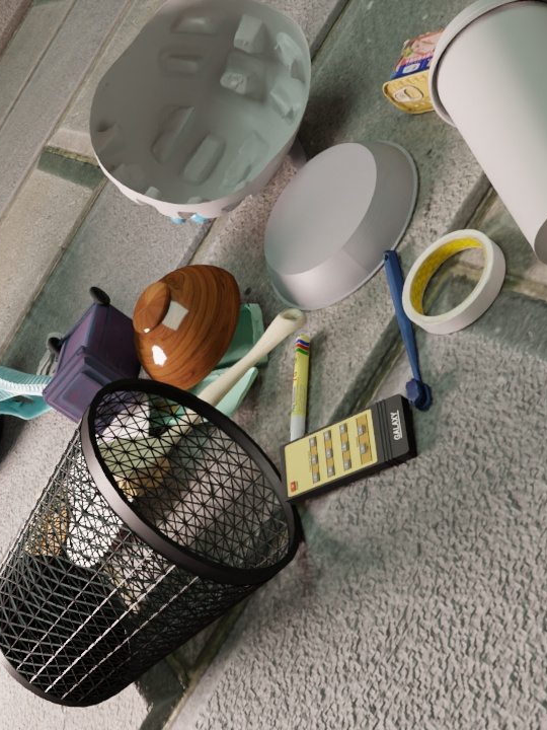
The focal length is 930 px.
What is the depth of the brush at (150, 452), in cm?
93.1
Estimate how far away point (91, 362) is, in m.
1.031
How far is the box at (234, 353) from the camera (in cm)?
103.5
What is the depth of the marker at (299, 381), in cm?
90.0
